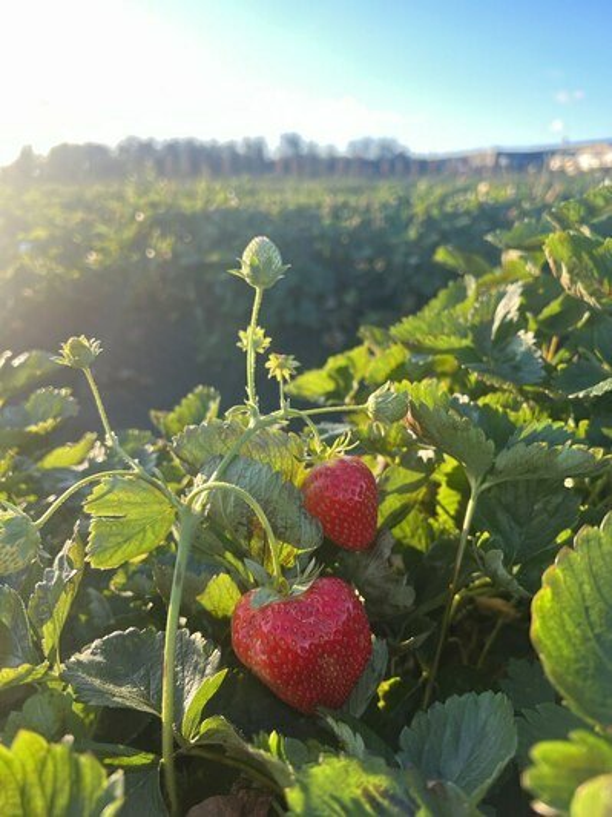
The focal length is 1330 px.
Q1. Estimate the real-world distance between the green stalk near (x=171, y=658) and the green strawberry bud near (x=261, y=263). Measure in cm.
A1. 14.0 cm

Q2. Does the green stalk near (x=171, y=658) lie beyond 18 cm of the camera?
A2. yep

Q3. depth check: the spot at (x=589, y=407) vs the green strawberry bud near (x=261, y=263), which is farther
A3. the spot at (x=589, y=407)

Q4. How far from the camera would you say the green leaf near (x=143, y=671) is? Measure in cm.
A4. 37.9 cm

Q5. Give the range difference of the spot at (x=556, y=521) relative to the ripe red strawberry near (x=306, y=644). Measure in cm.
A5. 6.7 cm

Q6. Distance of the ripe red strawberry near (x=306, y=644) relative to the green leaf near (x=143, y=671)? Measure in cm.
A6. 4.7 cm

